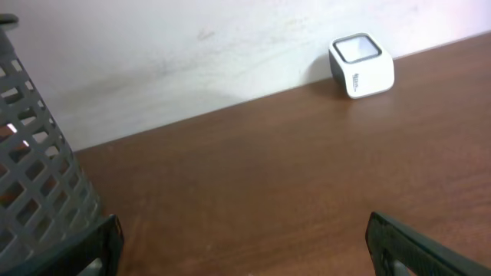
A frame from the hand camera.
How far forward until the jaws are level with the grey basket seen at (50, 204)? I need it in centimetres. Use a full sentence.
The remaining forward travel before the fingers are even with the grey basket seen at (50, 204) is 13.2 centimetres.
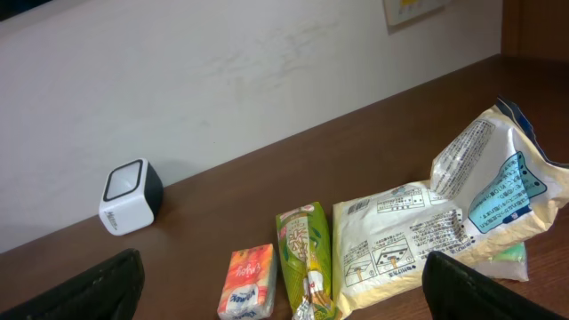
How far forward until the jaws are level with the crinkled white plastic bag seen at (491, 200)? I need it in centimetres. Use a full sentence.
The remaining forward travel before the fingers are even with the crinkled white plastic bag seen at (491, 200) is 9.6 centimetres.
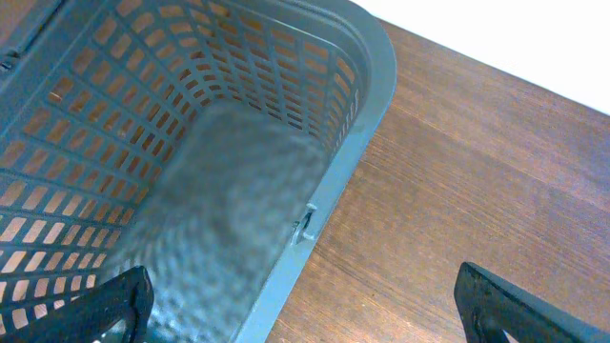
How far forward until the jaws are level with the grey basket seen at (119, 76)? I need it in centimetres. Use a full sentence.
The remaining forward travel before the fingers are even with the grey basket seen at (119, 76) is 28.8 centimetres.
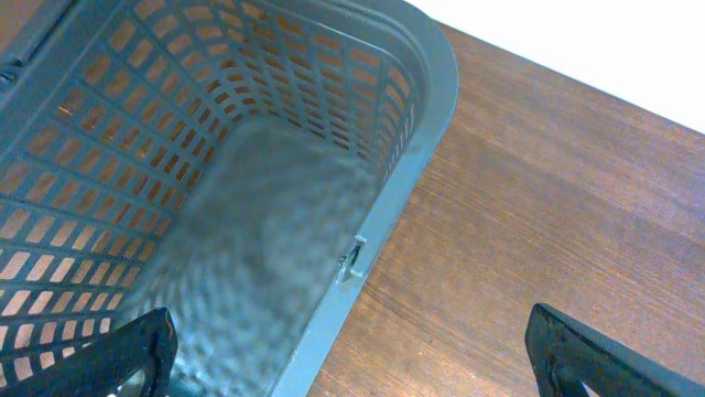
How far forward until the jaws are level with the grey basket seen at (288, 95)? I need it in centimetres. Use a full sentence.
The remaining forward travel before the fingers are even with the grey basket seen at (288, 95) is 35.9 centimetres.
